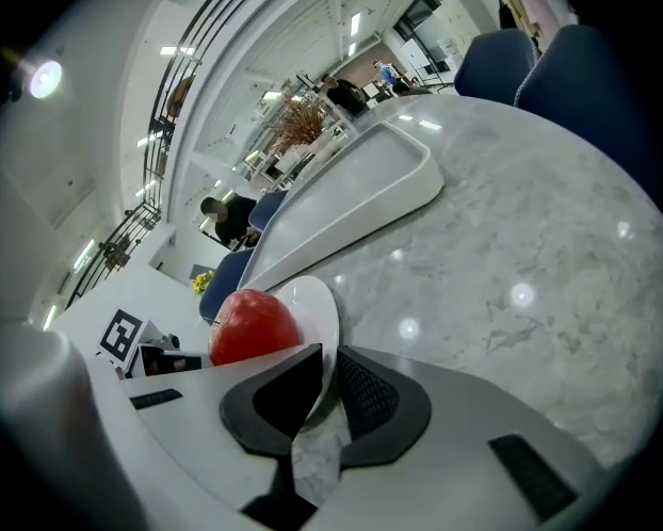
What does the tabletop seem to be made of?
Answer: The tabletop looks like polished marble or a similar stone with grey veining.
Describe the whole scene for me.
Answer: A gripper with dark fingers is held over a grey, marbled table, near a round red object on a white plate and a pale rectangular tray. Dark blue chairs stand around the table. Behind it is a bright indoor space with a few people, ceiling lights and a railing higher up.
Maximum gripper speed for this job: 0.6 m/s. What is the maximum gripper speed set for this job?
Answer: The maximum gripper speed for this job is 0.6 m/s.
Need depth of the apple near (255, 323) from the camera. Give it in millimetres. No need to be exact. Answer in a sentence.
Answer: Seen from the camera, the apple near (255, 323) lies at a depth of 100 mm.
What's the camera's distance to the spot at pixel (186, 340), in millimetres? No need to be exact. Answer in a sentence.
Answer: The camera is separated from the spot at pixel (186, 340) by 1625 mm.
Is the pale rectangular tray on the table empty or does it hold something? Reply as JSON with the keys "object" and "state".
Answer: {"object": "tray", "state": "empty"}
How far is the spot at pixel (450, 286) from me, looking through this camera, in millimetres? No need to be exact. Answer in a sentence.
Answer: The z-distance from the camera to the spot at pixel (450, 286) is 78 mm.
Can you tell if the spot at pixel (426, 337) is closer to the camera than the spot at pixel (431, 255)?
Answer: Yes.
